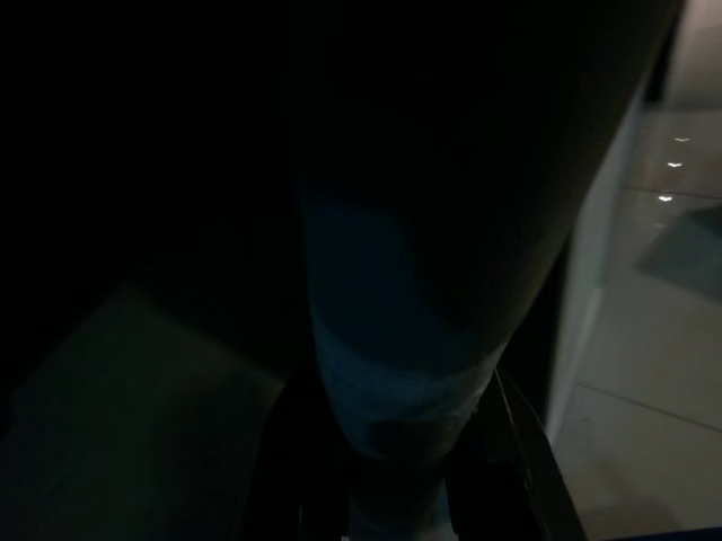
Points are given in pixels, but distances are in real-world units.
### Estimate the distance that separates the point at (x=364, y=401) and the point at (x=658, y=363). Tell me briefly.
That's roughly 37.1 inches.

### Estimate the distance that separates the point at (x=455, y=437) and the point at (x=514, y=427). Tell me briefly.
That's roughly 0.4 inches.

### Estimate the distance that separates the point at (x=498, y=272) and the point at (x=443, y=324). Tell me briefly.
That's roughly 0.4 inches.

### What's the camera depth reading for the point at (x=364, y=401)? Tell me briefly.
2.4 inches.

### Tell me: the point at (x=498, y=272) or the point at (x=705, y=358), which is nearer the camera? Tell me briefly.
Pretty sure it's the point at (x=498, y=272).

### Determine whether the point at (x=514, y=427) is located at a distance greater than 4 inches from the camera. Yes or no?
no

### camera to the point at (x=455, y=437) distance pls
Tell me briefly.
Maybe 2.8 inches.

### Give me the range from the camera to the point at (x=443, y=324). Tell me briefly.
About 2.4 inches.

